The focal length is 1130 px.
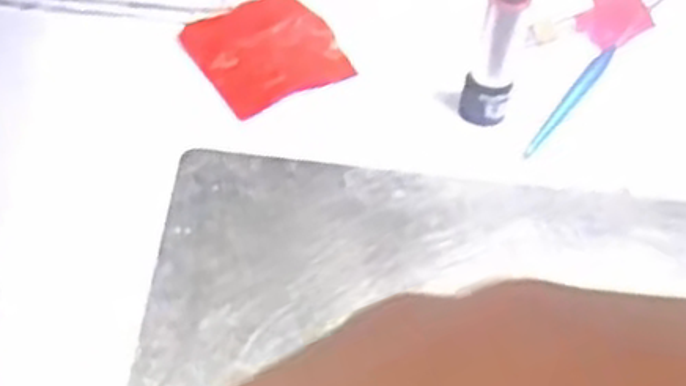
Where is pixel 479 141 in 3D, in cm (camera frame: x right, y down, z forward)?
(5.1, -2.0, 43.0)

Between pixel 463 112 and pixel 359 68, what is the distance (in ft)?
0.153

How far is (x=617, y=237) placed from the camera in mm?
403

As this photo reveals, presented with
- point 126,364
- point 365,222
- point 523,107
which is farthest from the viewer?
point 523,107

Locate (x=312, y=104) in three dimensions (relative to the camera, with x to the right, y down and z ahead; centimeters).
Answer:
(-1.2, -3.4, 43.2)

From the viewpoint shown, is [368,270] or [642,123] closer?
[368,270]

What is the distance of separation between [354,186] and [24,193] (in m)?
0.118

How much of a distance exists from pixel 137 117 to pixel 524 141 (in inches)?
5.76

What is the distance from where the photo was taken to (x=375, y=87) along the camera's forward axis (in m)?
0.445

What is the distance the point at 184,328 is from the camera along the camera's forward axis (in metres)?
0.364

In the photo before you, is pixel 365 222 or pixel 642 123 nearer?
pixel 365 222

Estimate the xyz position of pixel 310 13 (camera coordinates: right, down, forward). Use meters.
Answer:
(-0.013, -0.073, 0.462)

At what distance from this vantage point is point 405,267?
384mm

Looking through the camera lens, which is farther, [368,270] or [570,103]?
[570,103]

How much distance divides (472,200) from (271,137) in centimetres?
7.8

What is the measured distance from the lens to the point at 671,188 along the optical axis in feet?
1.374

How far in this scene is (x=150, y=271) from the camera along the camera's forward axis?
0.378 meters

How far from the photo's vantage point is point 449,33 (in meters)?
0.467

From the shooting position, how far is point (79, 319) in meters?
0.366

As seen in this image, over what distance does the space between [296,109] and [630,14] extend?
15.1cm

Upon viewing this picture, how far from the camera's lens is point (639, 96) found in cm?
45.0

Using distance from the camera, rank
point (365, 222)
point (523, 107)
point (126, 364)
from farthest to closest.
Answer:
point (523, 107), point (365, 222), point (126, 364)

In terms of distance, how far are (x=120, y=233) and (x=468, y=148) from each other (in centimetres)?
13.3
